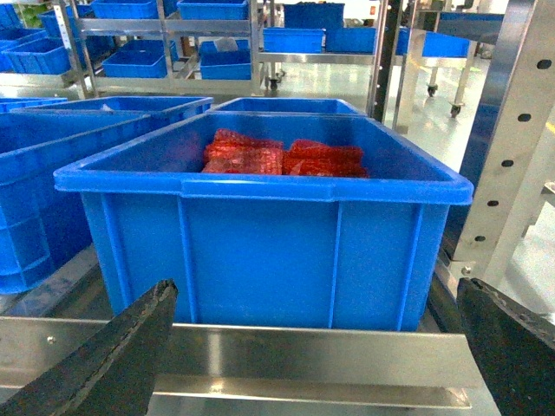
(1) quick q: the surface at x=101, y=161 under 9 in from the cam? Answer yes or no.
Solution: No
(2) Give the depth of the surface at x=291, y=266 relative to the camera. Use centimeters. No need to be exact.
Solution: 31 cm
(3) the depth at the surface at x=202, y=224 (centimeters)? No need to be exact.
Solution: 30 cm
